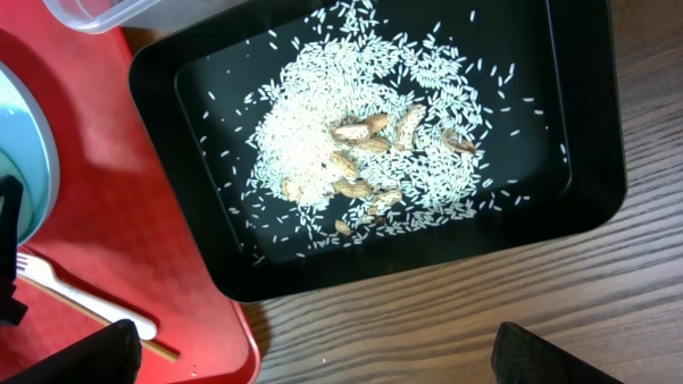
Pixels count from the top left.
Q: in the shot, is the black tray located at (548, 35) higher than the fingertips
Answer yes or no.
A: Yes.
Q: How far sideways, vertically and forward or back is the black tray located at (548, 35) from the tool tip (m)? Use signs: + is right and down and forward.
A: [+0.140, -0.072, +0.173]
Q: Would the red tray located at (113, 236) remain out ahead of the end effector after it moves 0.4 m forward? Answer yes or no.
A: No.
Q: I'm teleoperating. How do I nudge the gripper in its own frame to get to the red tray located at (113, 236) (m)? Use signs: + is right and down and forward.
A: [-0.177, +0.087, +0.204]
